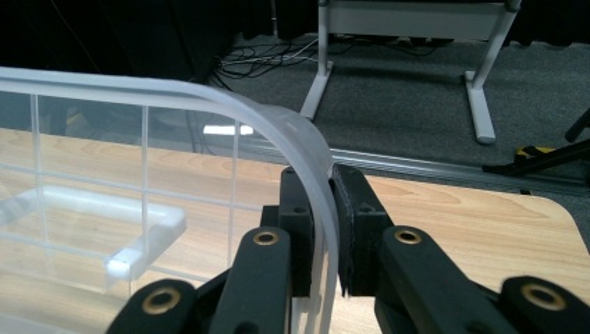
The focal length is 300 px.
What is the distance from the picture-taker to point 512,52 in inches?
66.47

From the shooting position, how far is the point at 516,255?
290 millimetres

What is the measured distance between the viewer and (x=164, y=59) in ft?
4.619

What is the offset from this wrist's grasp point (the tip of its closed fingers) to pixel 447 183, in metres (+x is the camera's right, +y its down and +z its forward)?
(0.578, 0.055, 1.044)

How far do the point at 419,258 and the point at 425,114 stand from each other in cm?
150.4

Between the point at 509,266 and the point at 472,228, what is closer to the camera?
the point at 509,266

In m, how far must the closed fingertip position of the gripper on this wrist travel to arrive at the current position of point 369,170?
1.162

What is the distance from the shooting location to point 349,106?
1.500m

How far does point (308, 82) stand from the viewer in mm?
1642

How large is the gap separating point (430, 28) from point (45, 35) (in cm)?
154.3

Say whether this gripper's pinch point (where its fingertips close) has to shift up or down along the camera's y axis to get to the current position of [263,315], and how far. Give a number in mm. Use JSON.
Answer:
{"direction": "down", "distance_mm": 18}

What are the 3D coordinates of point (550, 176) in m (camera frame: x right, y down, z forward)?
(0.942, 0.034, 1.105)

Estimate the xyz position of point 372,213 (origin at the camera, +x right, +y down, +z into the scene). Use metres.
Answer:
(0.019, 0.011, 0.074)

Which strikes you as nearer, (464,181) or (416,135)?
(464,181)

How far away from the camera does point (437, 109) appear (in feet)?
4.709

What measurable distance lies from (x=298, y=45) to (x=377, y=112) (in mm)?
766

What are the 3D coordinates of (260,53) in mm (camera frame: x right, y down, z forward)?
(-208, -702, 1871)

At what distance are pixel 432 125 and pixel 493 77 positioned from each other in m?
0.525

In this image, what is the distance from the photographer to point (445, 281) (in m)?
0.056

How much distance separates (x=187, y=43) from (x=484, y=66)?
54.31 inches

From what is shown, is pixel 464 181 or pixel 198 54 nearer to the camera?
pixel 464 181

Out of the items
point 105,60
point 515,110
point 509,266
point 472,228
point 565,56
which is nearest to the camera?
point 509,266

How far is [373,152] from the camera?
1.297 metres

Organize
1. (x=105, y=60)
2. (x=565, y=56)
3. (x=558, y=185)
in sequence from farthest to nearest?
(x=565, y=56) > (x=105, y=60) > (x=558, y=185)

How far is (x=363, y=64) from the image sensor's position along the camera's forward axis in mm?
1722

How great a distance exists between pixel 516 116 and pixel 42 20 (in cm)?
193.9

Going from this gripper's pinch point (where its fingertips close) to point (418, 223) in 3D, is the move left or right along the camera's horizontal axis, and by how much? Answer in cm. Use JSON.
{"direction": "right", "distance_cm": 12.2}
